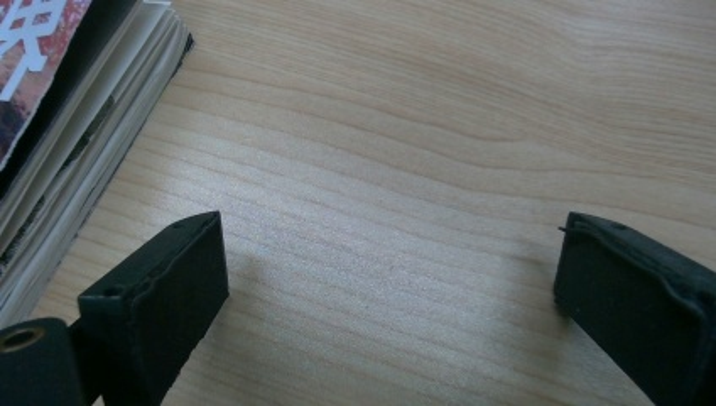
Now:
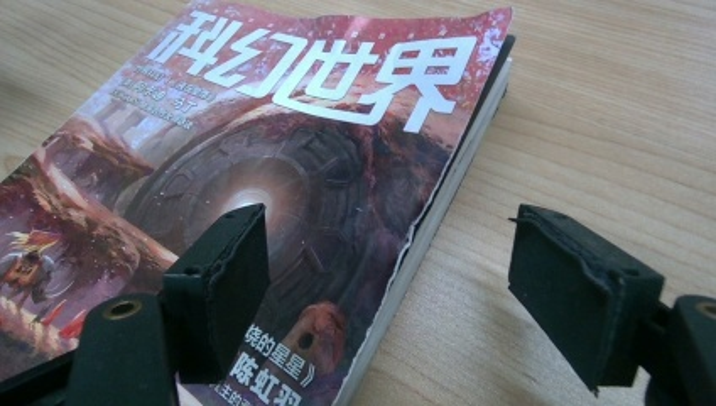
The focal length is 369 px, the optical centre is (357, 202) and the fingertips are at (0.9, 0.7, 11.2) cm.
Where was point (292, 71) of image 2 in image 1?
out of view
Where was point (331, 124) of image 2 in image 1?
out of view
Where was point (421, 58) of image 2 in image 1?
[33, 5]
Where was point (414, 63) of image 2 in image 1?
[27, 12]
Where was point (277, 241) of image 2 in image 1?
out of view
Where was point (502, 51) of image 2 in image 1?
out of view
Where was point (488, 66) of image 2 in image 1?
[83, 8]
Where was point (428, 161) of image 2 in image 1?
[6, 136]
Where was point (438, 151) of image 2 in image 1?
[18, 121]
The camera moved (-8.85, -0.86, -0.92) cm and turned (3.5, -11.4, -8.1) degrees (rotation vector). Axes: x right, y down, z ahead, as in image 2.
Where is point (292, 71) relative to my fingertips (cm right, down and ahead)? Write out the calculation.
Match in image 1: out of view, so can't triangulate
Depth by eye ~ 16.7 cm
Right of the camera = (x - centre x) * depth / focal length = (292 - 357) * 16.7 / 369 = -2.9 cm
Down from the camera = (y - centre y) * depth / focal length = (71 - 202) * 16.7 / 369 = -5.9 cm
Offset = (right, down, depth) - fingertips = (-2.9, -5.9, 16.7) - (0.9, 0.7, 11.2) = (-3.8, -6.6, 5.5) cm
Is that point where the fingertips would close? no
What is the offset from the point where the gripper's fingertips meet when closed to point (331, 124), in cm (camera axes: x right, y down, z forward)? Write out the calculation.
Match in image 1: out of view, so can't triangulate
Depth by eye ~ 14.4 cm
Right of the camera = (x - centre x) * depth / focal length = (331 - 357) * 14.4 / 369 = -1.0 cm
Down from the camera = (y - centre y) * depth / focal length = (124 - 202) * 14.4 / 369 = -3.0 cm
Offset = (right, down, depth) - fingertips = (-1.0, -3.0, 14.4) - (0.9, 0.7, 11.2) = (-1.9, -3.7, 3.2) cm
Is that point where the fingertips would close? no
